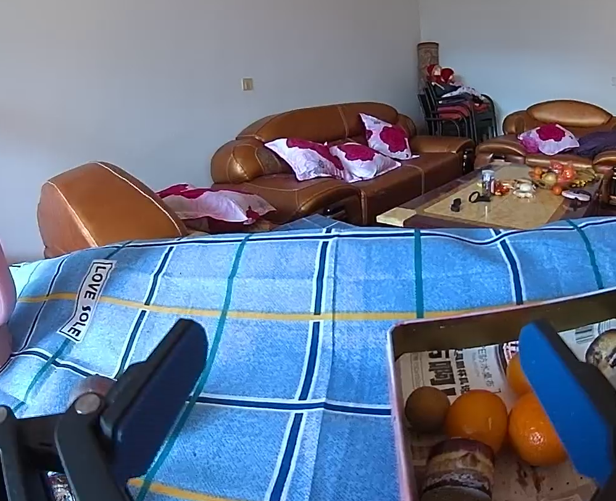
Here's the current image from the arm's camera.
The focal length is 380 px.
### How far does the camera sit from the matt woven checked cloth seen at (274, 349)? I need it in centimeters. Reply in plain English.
The camera sees the matt woven checked cloth seen at (274, 349) at a depth of 27.7 centimeters.

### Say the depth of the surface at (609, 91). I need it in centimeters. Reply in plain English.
The camera is separated from the surface at (609, 91) by 262.7 centimeters.

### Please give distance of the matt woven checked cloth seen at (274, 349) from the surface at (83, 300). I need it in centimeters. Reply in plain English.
The distance of the matt woven checked cloth seen at (274, 349) from the surface at (83, 300) is about 21.2 centimeters.

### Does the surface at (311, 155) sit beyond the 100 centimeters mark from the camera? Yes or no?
Yes

